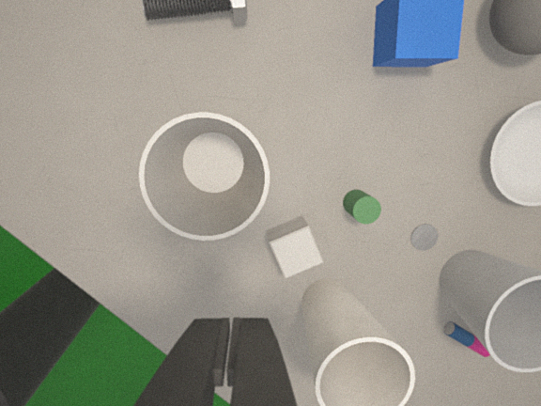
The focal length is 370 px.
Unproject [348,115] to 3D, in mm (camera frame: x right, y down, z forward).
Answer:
(68, -76, 322)

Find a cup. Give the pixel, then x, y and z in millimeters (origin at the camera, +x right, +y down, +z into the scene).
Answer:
[204, 176], at (-57, -23, 318)

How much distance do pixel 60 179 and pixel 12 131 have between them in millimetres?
53

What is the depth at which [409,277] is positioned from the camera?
0.36m

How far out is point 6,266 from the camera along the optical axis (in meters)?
1.24

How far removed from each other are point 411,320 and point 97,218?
1.033ft

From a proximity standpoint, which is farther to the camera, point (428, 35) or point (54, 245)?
point (54, 245)

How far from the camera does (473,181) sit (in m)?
0.35

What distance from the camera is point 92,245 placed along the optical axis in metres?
0.33

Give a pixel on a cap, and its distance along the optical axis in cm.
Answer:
(362, 206), 30.8 cm

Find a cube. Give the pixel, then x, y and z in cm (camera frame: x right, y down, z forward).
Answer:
[418,26], at (10.5, -12.6, 26.5)

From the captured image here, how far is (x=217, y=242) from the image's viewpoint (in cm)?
33.7

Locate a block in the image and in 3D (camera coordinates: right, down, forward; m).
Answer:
(294, 246), at (0.020, 0.036, 0.307)

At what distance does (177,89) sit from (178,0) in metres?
0.07

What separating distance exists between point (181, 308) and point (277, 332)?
9.5 cm

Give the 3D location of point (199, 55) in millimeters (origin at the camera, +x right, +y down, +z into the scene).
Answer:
(-58, -120, 300)

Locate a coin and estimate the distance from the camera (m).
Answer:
[424, 237], 0.351 m

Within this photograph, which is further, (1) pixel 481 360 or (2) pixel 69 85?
(1) pixel 481 360

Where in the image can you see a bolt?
(198, 4)

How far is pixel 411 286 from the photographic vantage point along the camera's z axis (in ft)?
1.20

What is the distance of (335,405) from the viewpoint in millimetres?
263

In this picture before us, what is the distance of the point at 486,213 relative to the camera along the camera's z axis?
1.161 feet
